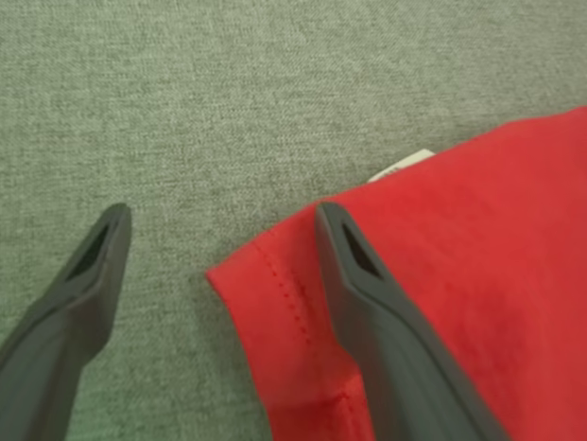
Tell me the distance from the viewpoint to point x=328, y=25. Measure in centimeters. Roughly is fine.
14 cm

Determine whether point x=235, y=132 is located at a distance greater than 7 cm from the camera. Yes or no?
yes

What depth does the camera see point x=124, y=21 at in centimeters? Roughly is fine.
11 cm

